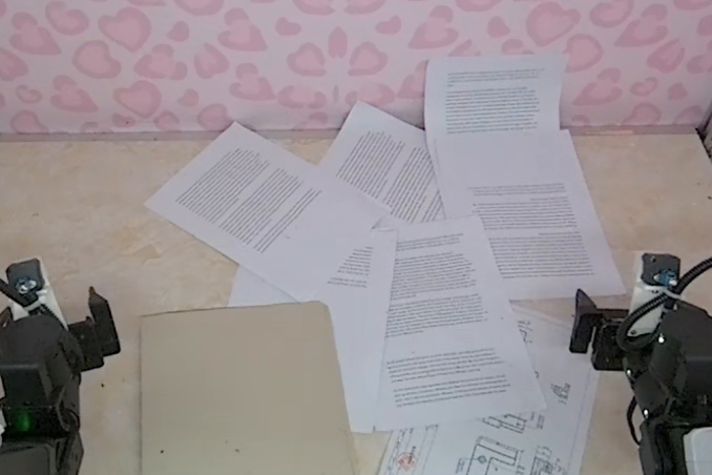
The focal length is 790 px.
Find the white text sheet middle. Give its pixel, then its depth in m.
(371, 136), 1.234 m
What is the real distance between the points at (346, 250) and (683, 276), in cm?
43.8
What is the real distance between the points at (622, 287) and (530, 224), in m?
0.147
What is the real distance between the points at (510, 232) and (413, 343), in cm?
23.6
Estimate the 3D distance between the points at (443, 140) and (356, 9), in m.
0.251
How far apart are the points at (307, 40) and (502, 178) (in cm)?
35.8
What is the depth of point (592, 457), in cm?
90.4
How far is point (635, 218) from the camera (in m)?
1.128
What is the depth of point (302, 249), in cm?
109.8
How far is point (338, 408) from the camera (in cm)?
93.9
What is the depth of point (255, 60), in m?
1.160
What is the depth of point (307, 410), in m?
0.933
